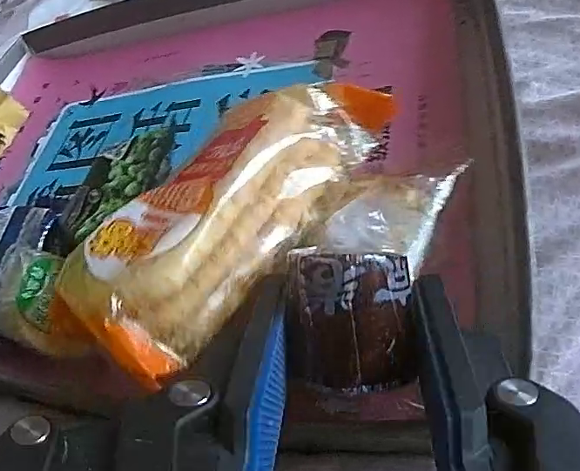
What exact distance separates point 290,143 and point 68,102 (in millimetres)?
217

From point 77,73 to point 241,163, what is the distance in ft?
0.78

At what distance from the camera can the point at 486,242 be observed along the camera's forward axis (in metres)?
0.15

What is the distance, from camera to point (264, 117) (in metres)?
0.14

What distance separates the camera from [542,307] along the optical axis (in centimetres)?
14.4

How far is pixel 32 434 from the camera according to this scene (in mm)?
73

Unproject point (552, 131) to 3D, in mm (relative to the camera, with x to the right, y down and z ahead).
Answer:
(93, -35, 171)

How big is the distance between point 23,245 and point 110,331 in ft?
0.34

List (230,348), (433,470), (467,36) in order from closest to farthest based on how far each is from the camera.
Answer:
(230,348) < (433,470) < (467,36)

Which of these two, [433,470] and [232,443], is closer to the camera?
[232,443]

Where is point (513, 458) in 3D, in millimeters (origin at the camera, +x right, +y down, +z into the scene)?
(32, 34, 70)

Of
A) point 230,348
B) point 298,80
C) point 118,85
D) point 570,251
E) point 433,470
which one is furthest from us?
point 118,85

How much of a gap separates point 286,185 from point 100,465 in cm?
7.9

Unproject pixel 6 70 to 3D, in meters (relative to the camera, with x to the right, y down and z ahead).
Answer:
(-0.195, -0.102, 0.313)

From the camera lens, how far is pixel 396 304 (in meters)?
0.11

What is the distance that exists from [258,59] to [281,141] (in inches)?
5.43

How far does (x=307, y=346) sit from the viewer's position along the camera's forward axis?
4.43 inches

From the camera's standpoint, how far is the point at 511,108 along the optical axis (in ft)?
0.48

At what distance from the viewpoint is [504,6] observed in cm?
22.9

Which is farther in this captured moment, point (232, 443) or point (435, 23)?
point (435, 23)

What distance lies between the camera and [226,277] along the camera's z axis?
0.390ft

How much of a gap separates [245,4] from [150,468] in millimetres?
262

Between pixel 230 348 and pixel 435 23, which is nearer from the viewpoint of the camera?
pixel 230 348
